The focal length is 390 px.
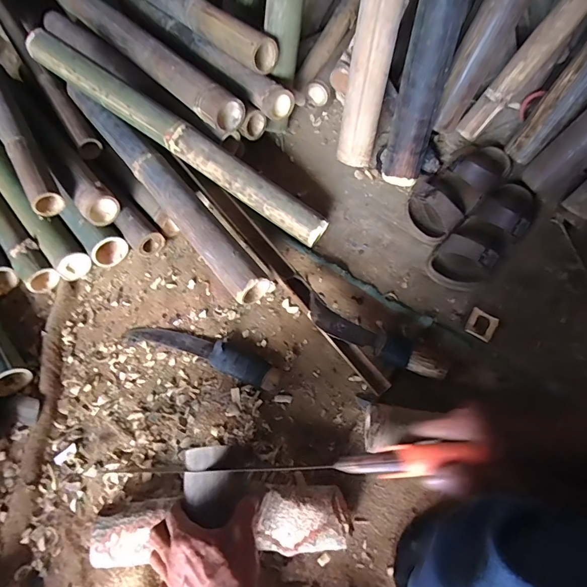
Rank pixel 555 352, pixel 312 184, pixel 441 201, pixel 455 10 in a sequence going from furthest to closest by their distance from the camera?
pixel 312 184
pixel 441 201
pixel 555 352
pixel 455 10

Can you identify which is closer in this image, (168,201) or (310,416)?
(310,416)

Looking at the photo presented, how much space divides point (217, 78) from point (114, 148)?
0.25 m

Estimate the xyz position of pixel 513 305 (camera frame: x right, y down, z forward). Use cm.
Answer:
(37.5, 2.0, 67.2)

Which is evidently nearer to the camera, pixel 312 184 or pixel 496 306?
pixel 496 306

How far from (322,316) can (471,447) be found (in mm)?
302

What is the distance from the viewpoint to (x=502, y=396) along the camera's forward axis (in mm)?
612

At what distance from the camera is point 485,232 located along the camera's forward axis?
2.286 feet

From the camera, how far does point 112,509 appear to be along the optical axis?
0.53 m

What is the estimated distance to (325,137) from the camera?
87.2 centimetres

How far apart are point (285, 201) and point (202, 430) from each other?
0.41 m

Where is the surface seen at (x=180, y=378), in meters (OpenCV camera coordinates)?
(-0.187, 0.141, 0.657)

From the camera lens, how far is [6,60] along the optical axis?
1090 mm

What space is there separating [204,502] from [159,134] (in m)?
0.61

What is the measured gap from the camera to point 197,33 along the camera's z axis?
0.82m

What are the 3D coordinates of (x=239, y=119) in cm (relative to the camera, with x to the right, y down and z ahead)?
(-10.2, -32.7, 74.2)

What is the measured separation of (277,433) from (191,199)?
41.5 centimetres

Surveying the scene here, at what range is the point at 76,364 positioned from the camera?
67.5cm

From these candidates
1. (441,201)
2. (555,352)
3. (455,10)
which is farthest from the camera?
(441,201)

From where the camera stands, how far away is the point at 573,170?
2.233ft

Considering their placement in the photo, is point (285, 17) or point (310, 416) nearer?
point (310, 416)

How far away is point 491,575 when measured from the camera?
18.6cm

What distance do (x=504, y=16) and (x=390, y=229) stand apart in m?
0.39
